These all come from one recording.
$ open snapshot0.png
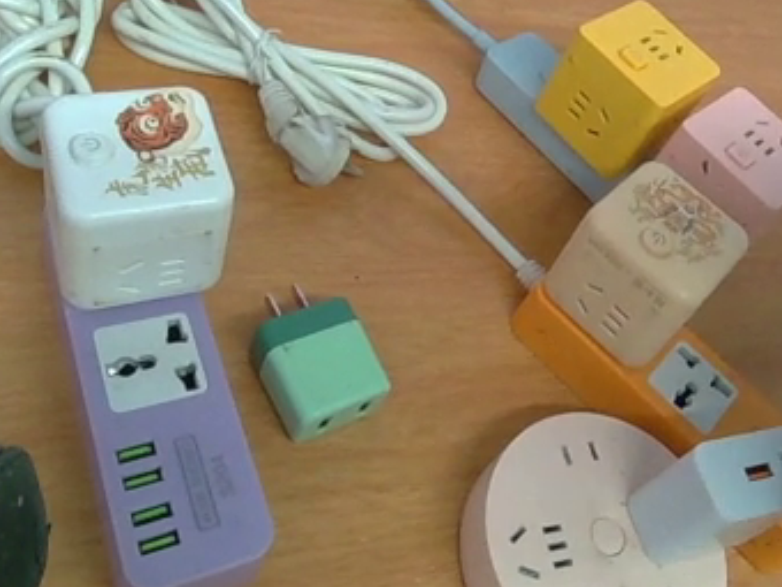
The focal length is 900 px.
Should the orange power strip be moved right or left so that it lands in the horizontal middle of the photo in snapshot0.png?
left

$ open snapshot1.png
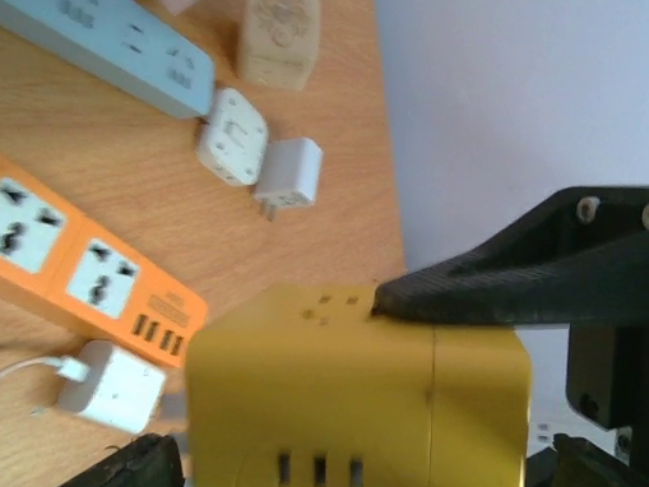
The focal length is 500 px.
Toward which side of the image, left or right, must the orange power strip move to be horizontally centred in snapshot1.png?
right

